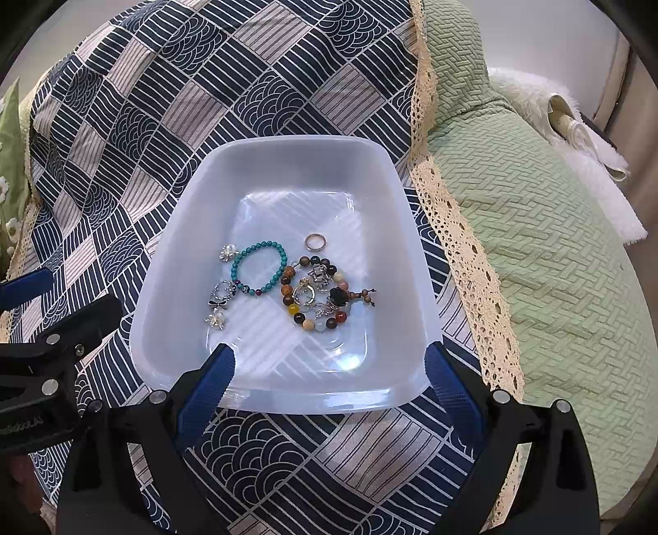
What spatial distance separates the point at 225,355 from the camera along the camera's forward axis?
0.334ft

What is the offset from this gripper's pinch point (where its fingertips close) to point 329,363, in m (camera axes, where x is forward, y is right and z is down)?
(0.071, 0.001, 0.037)

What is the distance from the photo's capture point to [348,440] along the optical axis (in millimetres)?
157

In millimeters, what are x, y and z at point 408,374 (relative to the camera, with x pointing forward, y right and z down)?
(139, 49, 60)

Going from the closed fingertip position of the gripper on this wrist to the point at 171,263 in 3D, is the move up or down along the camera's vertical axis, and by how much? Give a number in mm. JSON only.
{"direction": "up", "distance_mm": 45}

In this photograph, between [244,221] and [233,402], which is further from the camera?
[244,221]

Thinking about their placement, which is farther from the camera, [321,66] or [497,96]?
[497,96]

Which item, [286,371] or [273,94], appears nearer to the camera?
[286,371]

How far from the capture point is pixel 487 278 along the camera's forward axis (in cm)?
19.1

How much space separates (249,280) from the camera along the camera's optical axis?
240 mm

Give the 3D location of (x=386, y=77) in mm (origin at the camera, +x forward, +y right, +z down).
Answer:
(242, 76, -248)

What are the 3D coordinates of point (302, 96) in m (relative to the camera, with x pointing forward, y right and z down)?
(0.249, -0.029, -0.212)

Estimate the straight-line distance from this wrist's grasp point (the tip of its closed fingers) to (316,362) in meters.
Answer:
0.081

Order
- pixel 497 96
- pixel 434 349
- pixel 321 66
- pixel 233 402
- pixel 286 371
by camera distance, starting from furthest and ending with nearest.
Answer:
pixel 497 96 > pixel 321 66 > pixel 286 371 > pixel 233 402 > pixel 434 349

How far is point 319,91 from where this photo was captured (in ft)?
0.826

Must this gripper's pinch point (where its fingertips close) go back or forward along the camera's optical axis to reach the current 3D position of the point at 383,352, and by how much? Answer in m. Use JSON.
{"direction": "forward", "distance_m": 0.063}

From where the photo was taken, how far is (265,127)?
267mm

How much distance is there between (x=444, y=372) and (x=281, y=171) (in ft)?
0.934

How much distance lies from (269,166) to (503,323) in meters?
0.301

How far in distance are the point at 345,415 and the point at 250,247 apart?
0.623ft

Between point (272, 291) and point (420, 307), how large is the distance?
13.7 centimetres

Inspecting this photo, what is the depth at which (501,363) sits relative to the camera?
0.153 meters

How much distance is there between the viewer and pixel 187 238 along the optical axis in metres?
0.201

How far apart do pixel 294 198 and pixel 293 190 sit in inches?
0.56

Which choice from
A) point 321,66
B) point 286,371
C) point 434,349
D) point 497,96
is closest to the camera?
point 434,349

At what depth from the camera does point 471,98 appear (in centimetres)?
26.0

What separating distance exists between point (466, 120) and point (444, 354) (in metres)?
0.350
